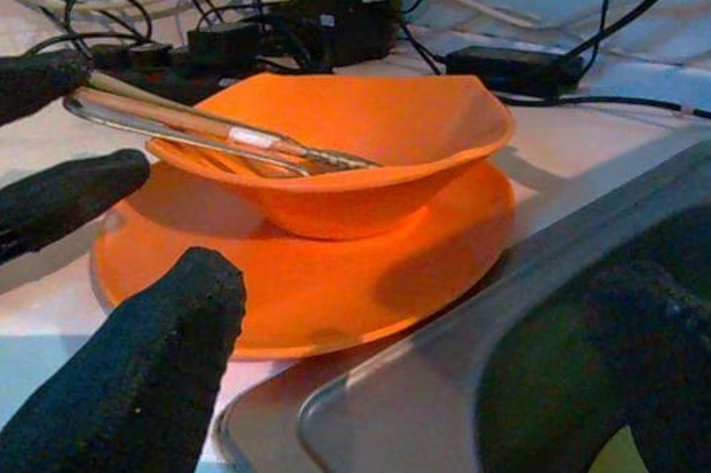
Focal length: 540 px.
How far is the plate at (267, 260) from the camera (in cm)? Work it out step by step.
True size ~ 19.3 cm
Endpoints: (92, 261), (496, 260)
Apparent size = sqrt((496 - 92)**2 + (261 - 260)**2) = 404 px
Distance = focal length * true size / apparent size = 540 * 19.3 / 404 = 25.8 cm
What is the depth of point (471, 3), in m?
0.607
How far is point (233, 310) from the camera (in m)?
0.093
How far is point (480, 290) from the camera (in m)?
0.254
